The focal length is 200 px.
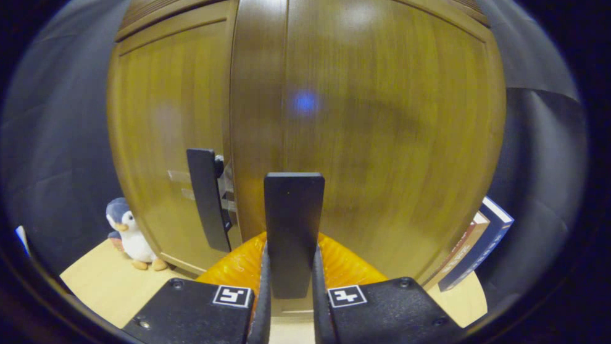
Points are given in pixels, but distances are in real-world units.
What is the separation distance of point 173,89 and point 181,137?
69 millimetres

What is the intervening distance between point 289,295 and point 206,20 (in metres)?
0.329

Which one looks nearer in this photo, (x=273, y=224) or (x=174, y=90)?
(x=273, y=224)

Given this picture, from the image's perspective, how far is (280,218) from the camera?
0.107 meters

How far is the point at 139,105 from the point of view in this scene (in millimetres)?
182

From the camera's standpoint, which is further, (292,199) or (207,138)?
(207,138)

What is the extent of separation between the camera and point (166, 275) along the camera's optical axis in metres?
0.366

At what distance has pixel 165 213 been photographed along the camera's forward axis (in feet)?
0.848

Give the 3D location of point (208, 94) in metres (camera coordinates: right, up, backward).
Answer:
(-0.102, 0.092, -0.175)

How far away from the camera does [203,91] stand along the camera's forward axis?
0.570 ft

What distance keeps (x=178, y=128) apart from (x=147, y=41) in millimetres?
166

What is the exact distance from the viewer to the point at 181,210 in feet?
0.815

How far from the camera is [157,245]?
1.034 ft

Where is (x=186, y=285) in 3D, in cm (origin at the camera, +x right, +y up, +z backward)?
(-5.0, -5.8, -6.0)

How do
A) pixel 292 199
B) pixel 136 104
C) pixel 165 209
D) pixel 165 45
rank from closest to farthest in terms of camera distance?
pixel 292 199 → pixel 165 45 → pixel 136 104 → pixel 165 209

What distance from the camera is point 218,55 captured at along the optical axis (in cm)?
15.6

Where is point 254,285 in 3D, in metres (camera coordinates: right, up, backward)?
(-0.023, -0.064, -0.079)

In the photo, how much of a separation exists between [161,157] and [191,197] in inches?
2.98

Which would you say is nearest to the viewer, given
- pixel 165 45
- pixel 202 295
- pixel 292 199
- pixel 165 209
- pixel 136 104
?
pixel 202 295

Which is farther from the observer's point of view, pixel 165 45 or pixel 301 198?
pixel 165 45

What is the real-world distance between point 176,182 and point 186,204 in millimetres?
39

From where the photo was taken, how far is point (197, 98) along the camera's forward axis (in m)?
0.178

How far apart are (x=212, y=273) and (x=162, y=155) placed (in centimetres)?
21.2
